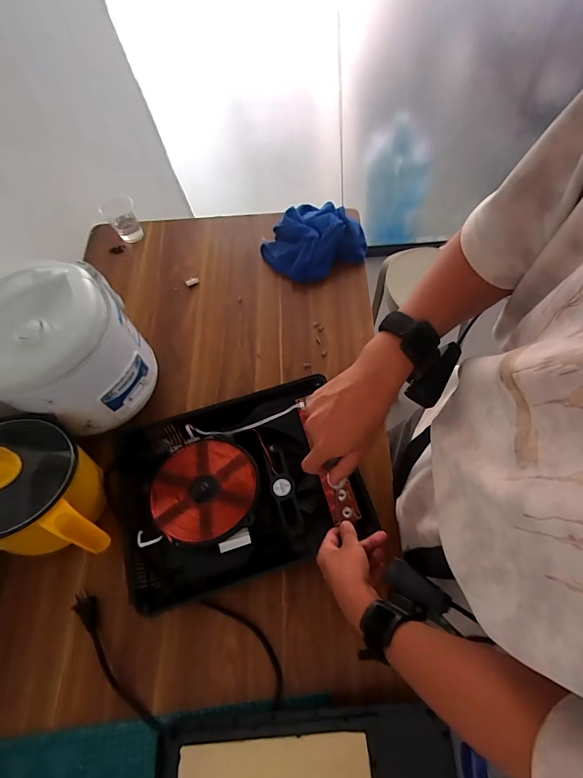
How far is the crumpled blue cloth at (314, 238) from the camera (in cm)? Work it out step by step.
Edges: (260, 246), (367, 245)
Actual size ≈ 22.3 cm
Size in the image = sqrt((367 - 260)^2 + (246 - 245)^2) = 107 px
Focal length ≈ 390 px
Depth = focal length * actual size / size in the image = 390 * 22.3 / 107 = 81.3 cm
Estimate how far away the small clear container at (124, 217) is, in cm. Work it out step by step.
Edges: (111, 198), (139, 240)
Actual size ≈ 11.5 cm
Size in the image = sqrt((139 - 111)^2 + (240 - 198)^2) = 50 px
Depth = focal length * actual size / size in the image = 390 * 11.5 / 50 = 89.7 cm
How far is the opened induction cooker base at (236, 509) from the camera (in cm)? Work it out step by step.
Edges: (123, 548), (328, 487)
Actual size ≈ 32.8 cm
Size in the image = sqrt((328 - 123)^2 + (548 - 487)^2) = 214 px
Depth = focal length * actual size / size in the image = 390 * 32.8 / 214 = 59.8 cm
